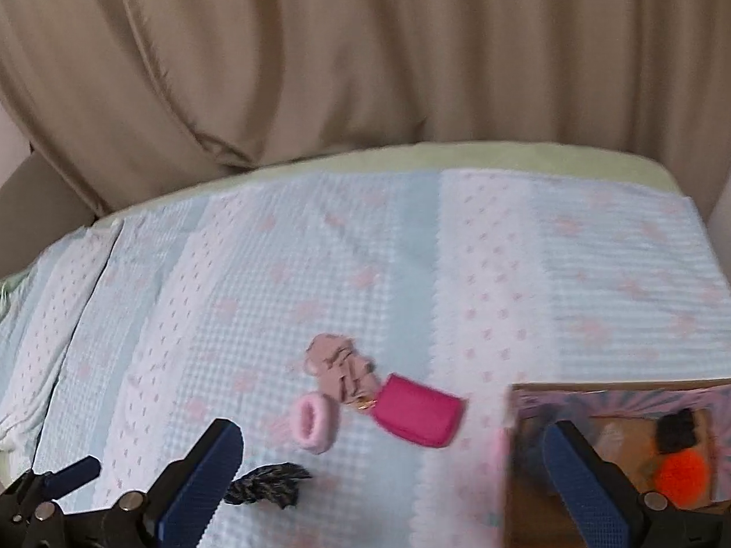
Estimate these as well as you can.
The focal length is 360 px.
Input: teleop here, will the pink scrunchie near x=313, y=419 fit between the pads at 14 cm open?
Output: Yes.
Input: What's the distance from my viewpoint to the box near x=539, y=529? Answer in a sentence.
Output: The depth of the box near x=539, y=529 is 31.2 cm.
